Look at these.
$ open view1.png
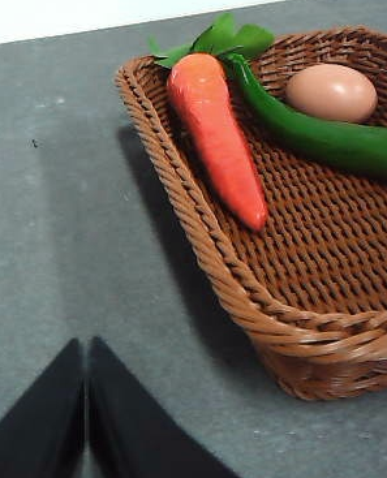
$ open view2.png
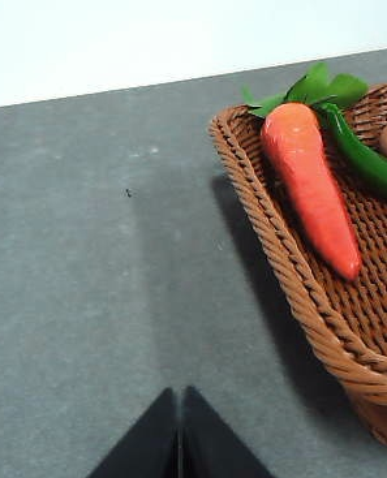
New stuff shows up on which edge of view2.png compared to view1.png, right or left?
Left
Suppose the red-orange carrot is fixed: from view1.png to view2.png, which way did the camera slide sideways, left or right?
Left
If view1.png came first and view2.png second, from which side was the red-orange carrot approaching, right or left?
Left
